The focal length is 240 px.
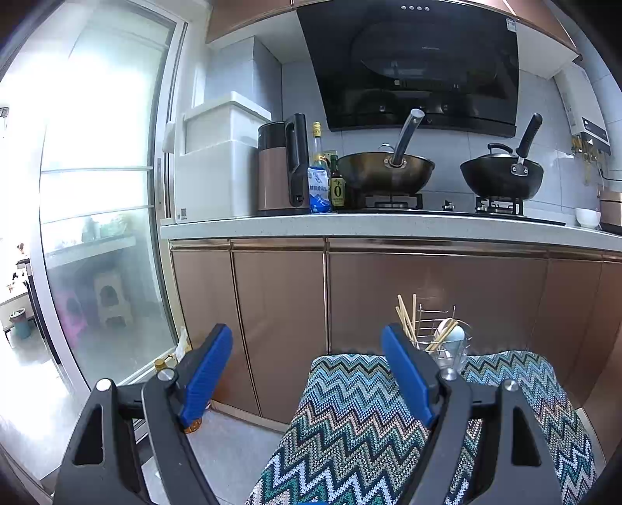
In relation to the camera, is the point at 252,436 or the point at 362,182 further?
the point at 252,436

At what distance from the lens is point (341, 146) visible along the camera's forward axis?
1007 millimetres

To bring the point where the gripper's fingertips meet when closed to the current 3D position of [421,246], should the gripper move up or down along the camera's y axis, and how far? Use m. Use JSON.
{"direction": "up", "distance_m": 0.067}

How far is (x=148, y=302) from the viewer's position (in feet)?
2.875

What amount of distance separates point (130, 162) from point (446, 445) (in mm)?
1097

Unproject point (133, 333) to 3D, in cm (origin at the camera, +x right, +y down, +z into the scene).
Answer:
(-74.4, 30.9, 78.9)

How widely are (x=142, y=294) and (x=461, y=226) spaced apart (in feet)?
3.734

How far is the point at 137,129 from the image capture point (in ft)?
2.274

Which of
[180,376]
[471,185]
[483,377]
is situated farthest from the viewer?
[471,185]

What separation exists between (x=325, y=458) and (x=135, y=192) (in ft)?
3.464

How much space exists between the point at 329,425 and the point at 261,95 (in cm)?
112.8

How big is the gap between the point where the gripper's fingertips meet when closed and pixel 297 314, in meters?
0.483

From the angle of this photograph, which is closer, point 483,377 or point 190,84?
point 483,377

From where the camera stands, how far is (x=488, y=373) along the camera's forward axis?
0.386m

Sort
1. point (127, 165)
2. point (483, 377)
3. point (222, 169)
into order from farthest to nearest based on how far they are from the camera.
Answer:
point (127, 165), point (222, 169), point (483, 377)

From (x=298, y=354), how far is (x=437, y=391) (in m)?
0.608

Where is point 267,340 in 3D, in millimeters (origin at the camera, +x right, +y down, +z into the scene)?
(-116, 229, 657)

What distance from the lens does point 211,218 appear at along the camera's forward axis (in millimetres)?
624

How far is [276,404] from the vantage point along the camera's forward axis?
722mm

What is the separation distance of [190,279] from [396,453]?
0.722 metres

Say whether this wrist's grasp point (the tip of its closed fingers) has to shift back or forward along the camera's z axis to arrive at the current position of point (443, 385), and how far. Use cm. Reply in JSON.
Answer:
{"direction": "back", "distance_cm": 6.3}

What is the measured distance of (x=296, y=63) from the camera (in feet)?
3.136

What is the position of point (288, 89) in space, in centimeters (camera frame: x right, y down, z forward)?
(-10.3, -90.2, 101.0)

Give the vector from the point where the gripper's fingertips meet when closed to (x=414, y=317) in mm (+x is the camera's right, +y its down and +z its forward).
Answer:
(211, 76, 302)

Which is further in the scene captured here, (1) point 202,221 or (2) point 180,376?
(1) point 202,221

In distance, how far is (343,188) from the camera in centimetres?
96.8

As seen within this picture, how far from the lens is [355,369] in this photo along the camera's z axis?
1.669 feet
